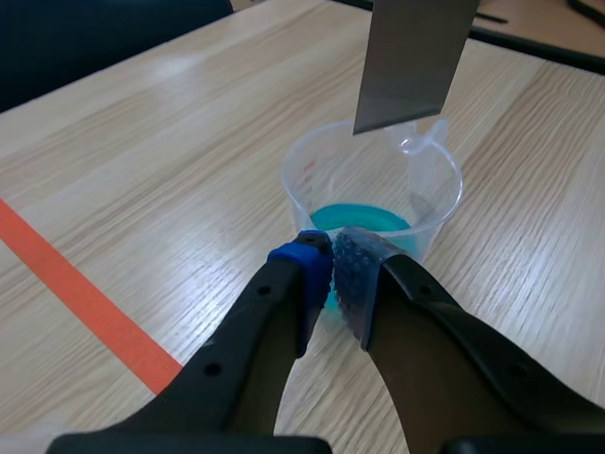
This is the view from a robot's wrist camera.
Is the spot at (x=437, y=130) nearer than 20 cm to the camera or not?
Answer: no
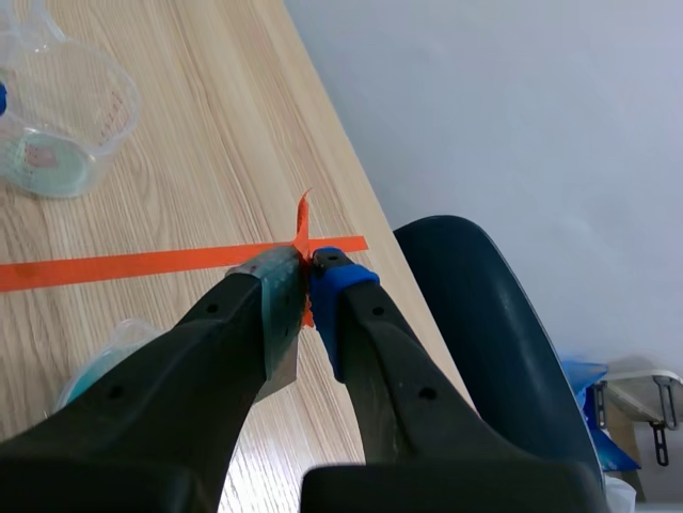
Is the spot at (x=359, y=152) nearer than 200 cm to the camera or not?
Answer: yes
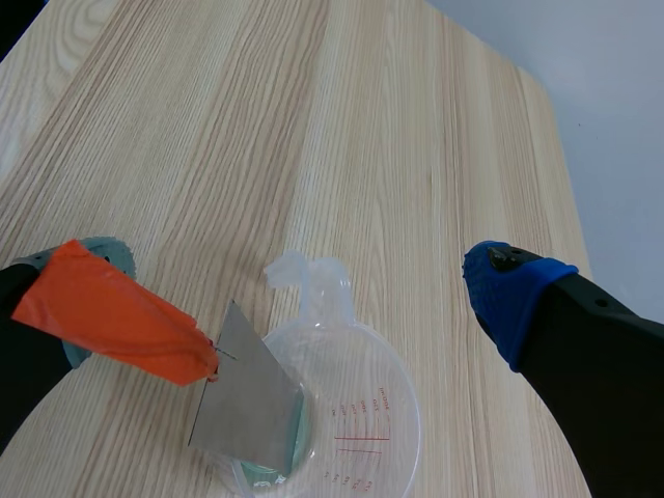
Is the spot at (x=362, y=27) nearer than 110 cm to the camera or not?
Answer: yes
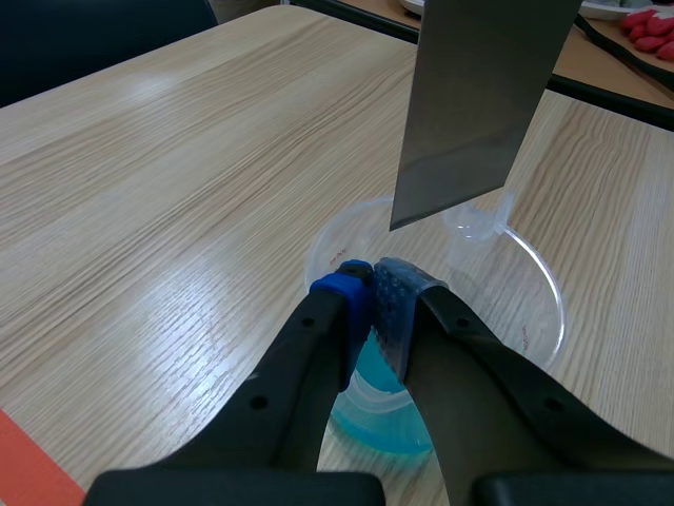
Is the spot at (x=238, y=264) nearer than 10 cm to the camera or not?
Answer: no
